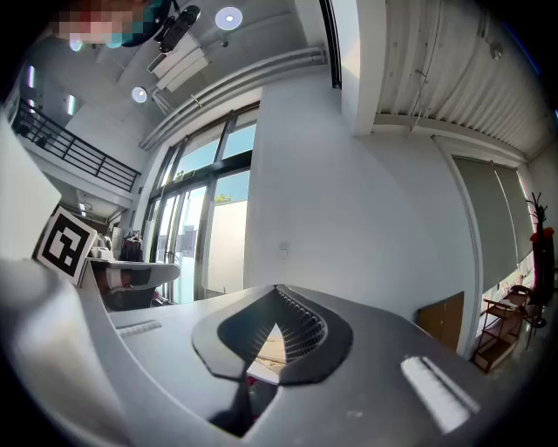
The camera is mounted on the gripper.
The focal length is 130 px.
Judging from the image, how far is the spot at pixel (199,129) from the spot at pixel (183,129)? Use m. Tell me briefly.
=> Roughly 0.51m.
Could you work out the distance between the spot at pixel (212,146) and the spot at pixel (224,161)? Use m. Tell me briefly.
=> approx 0.94m
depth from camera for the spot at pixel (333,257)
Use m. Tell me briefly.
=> Approximately 0.95m.
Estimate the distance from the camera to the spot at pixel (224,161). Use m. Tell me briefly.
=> The spot at pixel (224,161) sits about 2.00m away.
